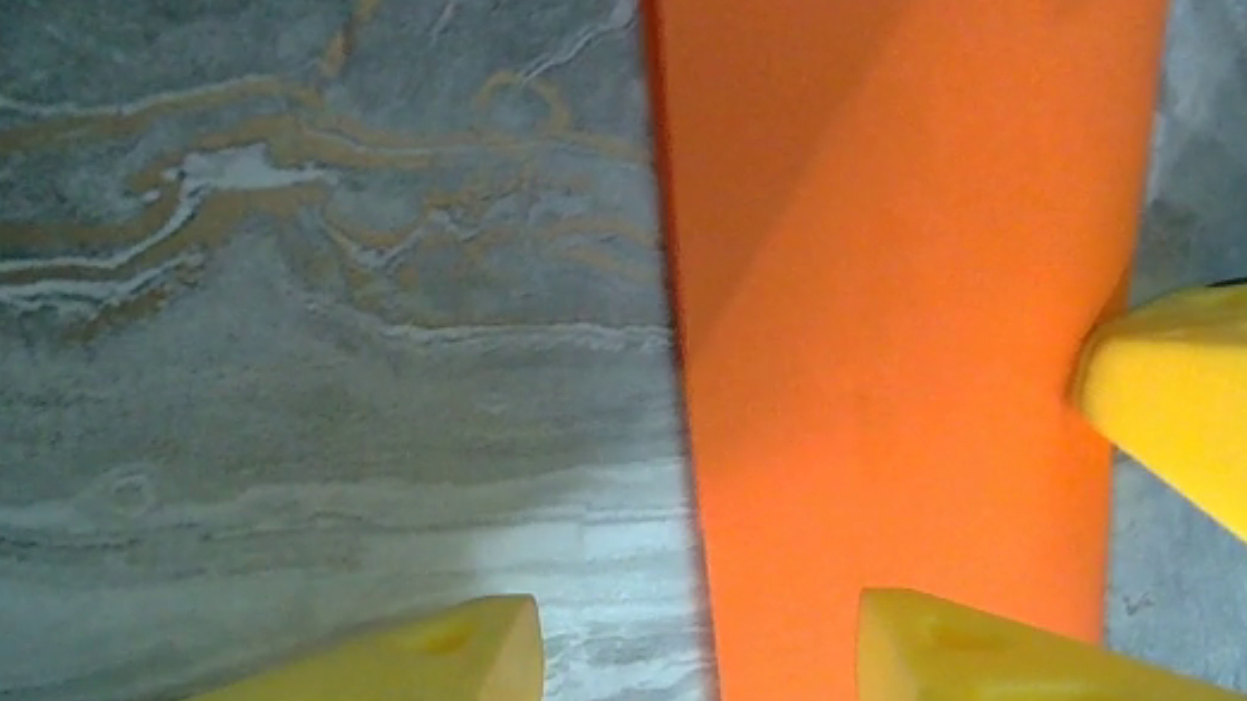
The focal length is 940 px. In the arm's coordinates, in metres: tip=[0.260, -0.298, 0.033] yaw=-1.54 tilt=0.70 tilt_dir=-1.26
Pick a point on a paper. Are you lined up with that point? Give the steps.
Paper: at (905, 194)
Where the gripper would land if lowered vertically: (594, 565)
Offset right in the picture ≈ 0.048 m
Offset up in the picture ≈ 0.038 m
Picture right, in the arm's axes = (cos(yaw), sin(yaw)) = (cos(-1.54), sin(-1.54)) = (0.031, -1.000)
Picture up, in the arm's axes = (-sin(yaw), cos(yaw)) = (1.000, 0.031)
Move = offset right * picture right + offset up * picture up = 0.048 * (0.031, -1.000) + 0.038 * (1.000, 0.031) = (0.039, -0.047) m
Target = tip + move = (0.260, -0.298) + (0.039, -0.047) = (0.299, -0.345) m
Distance to move = sqrt(0.039^2 + (-0.047)^2) = 0.061 m
Lined up (within 0.02 m)? 0.061 >= 0.02, so no
